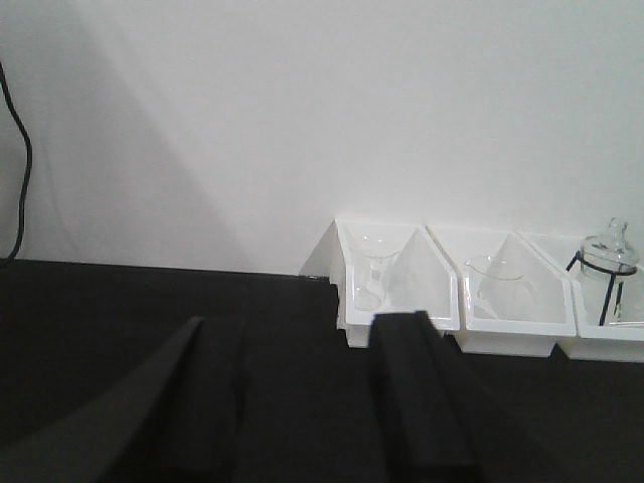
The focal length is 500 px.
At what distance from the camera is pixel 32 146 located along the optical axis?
765mm

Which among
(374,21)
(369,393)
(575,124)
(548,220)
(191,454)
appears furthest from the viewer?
(548,220)

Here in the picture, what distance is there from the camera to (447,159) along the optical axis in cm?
81.3

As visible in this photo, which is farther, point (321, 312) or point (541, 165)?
point (541, 165)

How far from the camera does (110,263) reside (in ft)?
2.763

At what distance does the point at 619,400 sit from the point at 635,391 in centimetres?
3.8

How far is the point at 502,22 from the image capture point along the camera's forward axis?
0.741m

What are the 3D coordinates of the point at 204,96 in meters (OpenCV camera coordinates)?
(-0.160, -0.187, 0.754)

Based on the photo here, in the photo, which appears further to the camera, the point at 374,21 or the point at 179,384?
the point at 374,21

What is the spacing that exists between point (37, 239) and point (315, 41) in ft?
1.797

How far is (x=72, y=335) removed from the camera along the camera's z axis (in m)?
0.656

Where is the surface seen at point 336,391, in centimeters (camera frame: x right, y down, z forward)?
(3.1, 20.9, 60.2)

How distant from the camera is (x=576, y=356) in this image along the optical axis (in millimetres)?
710

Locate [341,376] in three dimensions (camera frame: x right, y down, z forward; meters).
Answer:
(0.039, 0.198, 0.627)

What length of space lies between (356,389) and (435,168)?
1.272ft

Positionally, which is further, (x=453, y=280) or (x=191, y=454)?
(x=453, y=280)

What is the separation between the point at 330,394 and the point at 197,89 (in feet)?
1.561

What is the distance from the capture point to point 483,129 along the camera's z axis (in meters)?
0.797

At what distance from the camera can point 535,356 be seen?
0.709 metres

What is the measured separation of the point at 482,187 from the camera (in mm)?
834

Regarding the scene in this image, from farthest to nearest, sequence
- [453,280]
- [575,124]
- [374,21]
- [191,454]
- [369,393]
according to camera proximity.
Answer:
[575,124] → [374,21] → [453,280] → [369,393] → [191,454]

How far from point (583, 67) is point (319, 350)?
1.926 feet

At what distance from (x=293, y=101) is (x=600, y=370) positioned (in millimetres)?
584
